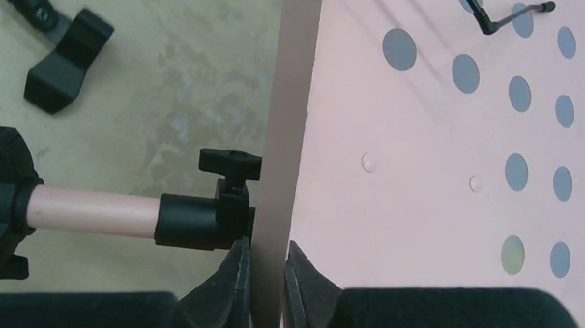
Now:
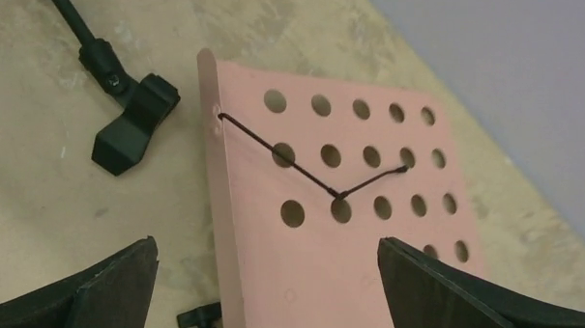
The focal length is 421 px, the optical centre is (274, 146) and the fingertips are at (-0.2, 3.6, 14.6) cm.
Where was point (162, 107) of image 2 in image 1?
[99, 42]
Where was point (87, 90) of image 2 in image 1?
[7, 28]
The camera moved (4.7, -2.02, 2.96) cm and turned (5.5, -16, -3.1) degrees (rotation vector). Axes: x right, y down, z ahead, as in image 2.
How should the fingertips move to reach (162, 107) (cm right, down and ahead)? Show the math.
Same point in image 1: (99, 42)
Lens distortion: small
Without the rotation = (99, 42) rotated by (-5.5, 16, 3.1) degrees = (232, 84)
Shift in x = 232 - 162 = 70 px
Pixels from centre = 232 - 274 = -42 px
Depth = (focal length * move right - pixels from centre * move ahead) / shift = (421 * 4.7 - (-42) * 2.96) / 70 = (1978.7 - (-124.32)) / 70 = 2103.02 / 70 = 30.0 cm
Right of the camera = (x - centre x) * depth / focal length = (162 - 274) * 30.0 / 421 = -8.0 cm
Down from the camera = (y - centre y) * depth / focal length = (107 - 146) * 30.0 / 421 = -2.8 cm
Offset = (right, down, depth) - fingertips = (-8.0, -2.8, 30.0) - (-0.2, 3.6, 14.6) = (-7.8, -6.4, 15.4) cm
Would closing now pinch that exact spot? no
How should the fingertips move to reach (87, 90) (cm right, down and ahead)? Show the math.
Same point in image 1: (7, 28)
Lens distortion: small
Without the rotation = (7, 28) rotated by (-5.5, 16, 3.1) degrees = (158, 73)
Shift in x = 158 - 87 = 71 px
Pixels from centre = 158 - 274 = -116 px
Depth = (focal length * move right - pixels from centre * move ahead) / shift = (421 * 4.7 - (-116) * 2.96) / 71 = (1978.7 - (-343.36)) / 71 = 2322.06 / 71 = 32.7 cm
Right of the camera = (x - centre x) * depth / focal length = (87 - 274) * 32.7 / 421 = -14.5 cm
Down from the camera = (y - centre y) * depth / focal length = (90 - 146) * 32.7 / 421 = -4.3 cm
Offset = (right, down, depth) - fingertips = (-14.5, -4.3, 32.7) - (-0.2, 3.6, 14.6) = (-14.3, -7.9, 18.1) cm
Would closing now pinch that exact spot? no
